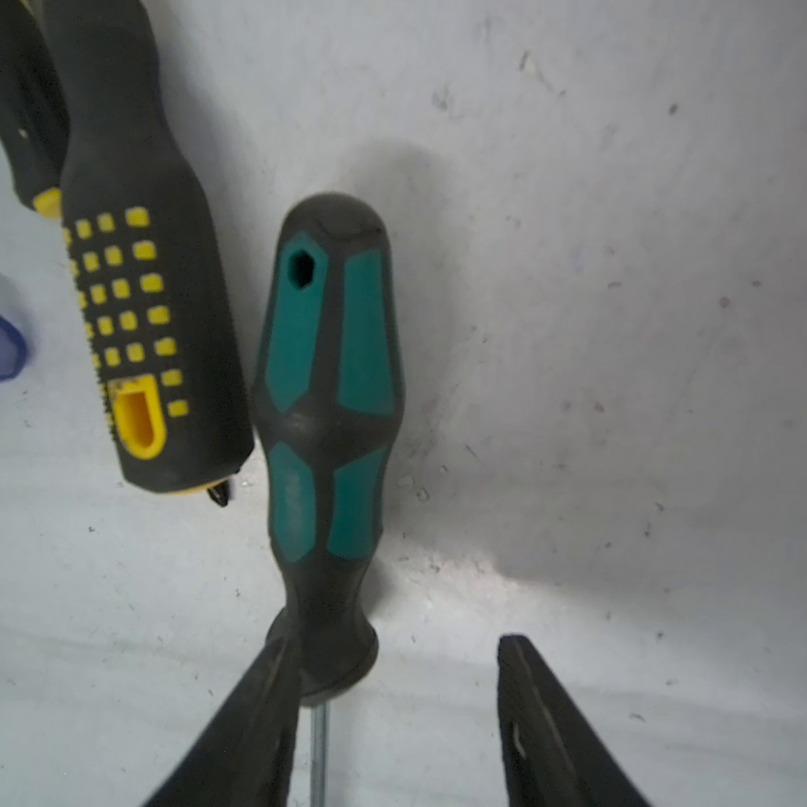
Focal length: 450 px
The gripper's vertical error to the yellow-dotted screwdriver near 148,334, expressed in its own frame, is 6.1 cm up.
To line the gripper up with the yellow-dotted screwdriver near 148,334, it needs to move 4.8 cm left.
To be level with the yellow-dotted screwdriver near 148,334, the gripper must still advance 1.8 cm.
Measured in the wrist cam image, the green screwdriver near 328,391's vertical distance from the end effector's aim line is 5.5 cm up.
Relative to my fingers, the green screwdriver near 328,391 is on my left.
